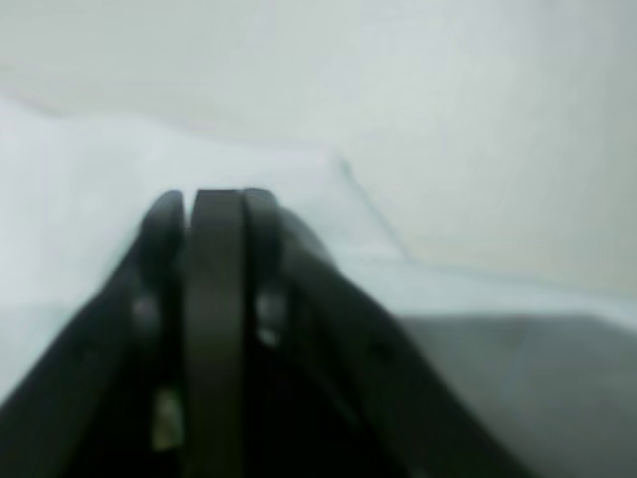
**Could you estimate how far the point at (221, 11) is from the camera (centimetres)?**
Somewhere near 11.8 cm.

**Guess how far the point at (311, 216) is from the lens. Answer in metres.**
The depth is 0.116 m.

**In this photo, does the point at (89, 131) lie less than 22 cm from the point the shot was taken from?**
Yes

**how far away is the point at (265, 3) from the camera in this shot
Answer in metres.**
About 0.117 m.

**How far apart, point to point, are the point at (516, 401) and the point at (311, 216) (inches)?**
That's roughly 1.7 in.

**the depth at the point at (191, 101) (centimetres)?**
Around 11.9 cm.

